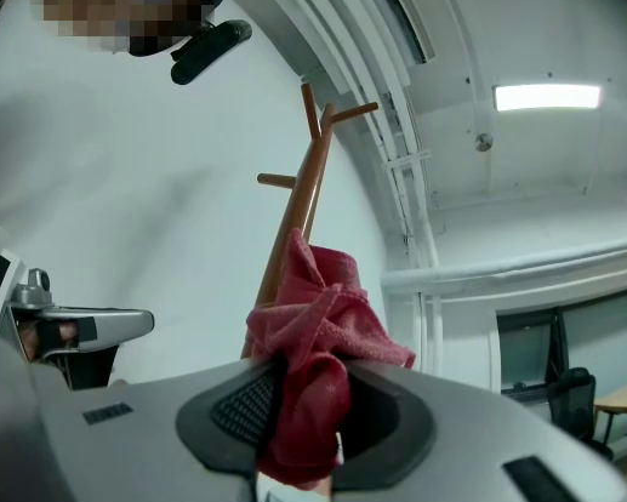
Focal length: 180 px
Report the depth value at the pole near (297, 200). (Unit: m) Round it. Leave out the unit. 0.19
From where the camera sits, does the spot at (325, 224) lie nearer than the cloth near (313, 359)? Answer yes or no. no
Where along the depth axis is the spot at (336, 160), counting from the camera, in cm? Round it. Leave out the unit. 115
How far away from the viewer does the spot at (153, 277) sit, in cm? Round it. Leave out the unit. 26
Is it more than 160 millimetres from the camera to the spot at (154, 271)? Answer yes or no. yes
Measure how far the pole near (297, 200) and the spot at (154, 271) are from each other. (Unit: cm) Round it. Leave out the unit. 29
